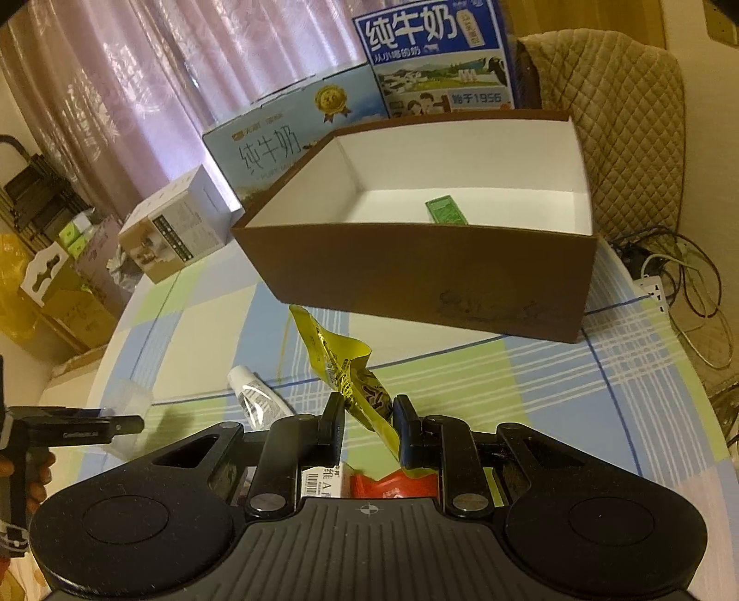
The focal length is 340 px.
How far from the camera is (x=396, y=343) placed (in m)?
0.328

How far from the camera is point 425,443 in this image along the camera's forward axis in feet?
0.304

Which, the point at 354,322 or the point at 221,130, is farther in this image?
the point at 221,130

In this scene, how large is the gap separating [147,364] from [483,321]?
0.464m

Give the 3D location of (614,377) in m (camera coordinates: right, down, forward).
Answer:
(0.200, 0.047, 0.229)

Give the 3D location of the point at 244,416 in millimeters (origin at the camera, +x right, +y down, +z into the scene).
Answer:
(-128, 98, 329)

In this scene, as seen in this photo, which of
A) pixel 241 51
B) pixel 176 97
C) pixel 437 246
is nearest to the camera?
pixel 437 246

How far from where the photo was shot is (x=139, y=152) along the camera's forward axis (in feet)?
4.003

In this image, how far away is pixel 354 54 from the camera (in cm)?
104.0

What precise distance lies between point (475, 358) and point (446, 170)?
0.285m

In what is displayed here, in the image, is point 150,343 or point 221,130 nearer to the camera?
point 221,130

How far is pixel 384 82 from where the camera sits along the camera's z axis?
0.459m

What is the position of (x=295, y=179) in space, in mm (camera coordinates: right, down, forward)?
(-95, -181, 414)

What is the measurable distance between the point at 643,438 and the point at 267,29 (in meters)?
1.553

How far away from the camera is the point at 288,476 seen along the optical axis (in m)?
0.066

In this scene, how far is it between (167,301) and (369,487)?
19.37 inches

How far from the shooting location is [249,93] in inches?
44.74

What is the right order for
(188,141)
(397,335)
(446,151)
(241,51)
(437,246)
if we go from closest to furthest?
(437,246)
(397,335)
(446,151)
(241,51)
(188,141)

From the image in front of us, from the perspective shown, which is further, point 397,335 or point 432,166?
point 432,166

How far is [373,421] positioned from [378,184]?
0.462m

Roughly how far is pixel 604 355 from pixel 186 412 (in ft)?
1.435

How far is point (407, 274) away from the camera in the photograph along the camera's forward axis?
283mm

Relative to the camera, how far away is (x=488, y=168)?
41.2cm
